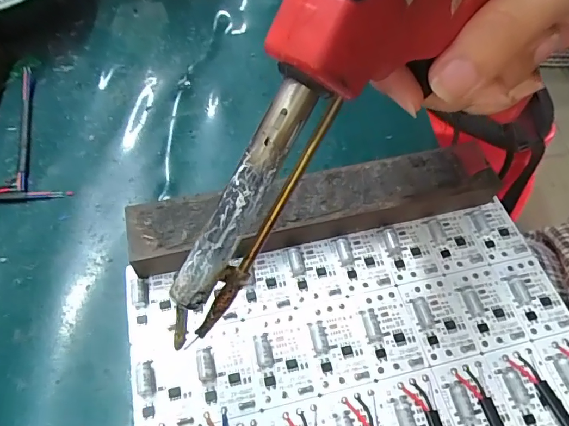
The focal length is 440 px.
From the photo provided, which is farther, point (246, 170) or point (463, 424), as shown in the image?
point (463, 424)

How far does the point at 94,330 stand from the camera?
0.651ft

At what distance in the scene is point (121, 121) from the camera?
0.884 feet

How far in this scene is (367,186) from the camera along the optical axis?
0.736 feet

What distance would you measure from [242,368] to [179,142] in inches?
5.44

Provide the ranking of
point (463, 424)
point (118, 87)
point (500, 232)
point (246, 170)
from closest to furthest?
point (246, 170), point (463, 424), point (500, 232), point (118, 87)

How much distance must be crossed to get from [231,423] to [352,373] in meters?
0.055

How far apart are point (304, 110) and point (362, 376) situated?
0.395 ft

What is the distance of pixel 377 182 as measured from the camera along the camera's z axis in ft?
0.743

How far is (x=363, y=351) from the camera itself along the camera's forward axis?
7.74 inches

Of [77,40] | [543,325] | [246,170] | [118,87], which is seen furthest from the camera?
[77,40]

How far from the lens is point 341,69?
0.413 ft

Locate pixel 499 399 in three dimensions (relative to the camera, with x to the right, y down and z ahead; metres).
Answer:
(0.092, 0.080, 0.187)

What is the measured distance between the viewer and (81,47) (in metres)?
0.310

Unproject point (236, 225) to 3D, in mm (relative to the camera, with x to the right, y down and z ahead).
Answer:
(-16, 4, 143)

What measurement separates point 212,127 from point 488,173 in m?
0.160

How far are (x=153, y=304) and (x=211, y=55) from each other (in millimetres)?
184

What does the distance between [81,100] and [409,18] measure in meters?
0.222

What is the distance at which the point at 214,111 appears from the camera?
274 millimetres

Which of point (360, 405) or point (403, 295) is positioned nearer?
point (360, 405)

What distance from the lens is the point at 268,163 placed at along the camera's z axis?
0.452 feet

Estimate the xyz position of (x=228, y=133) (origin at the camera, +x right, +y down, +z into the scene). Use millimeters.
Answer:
(-34, -49, 268)

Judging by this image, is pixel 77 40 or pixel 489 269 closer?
pixel 489 269
